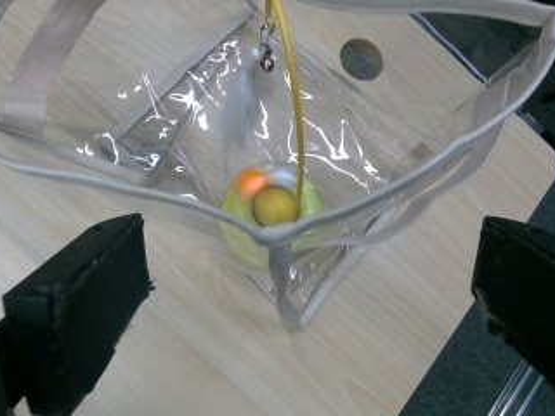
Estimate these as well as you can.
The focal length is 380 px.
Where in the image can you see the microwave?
I can't see the microwave here.
